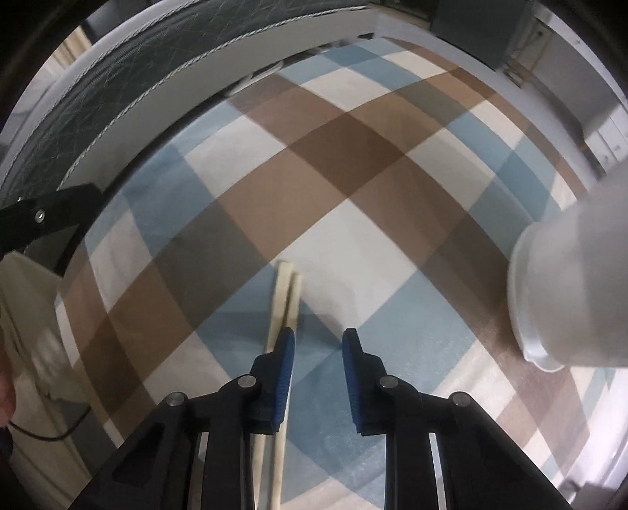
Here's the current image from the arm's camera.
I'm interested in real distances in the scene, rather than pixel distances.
measured distance the spot at pixel 134,411 to the spot at pixel 387,103	321mm
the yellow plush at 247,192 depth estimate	No yellow plush visible
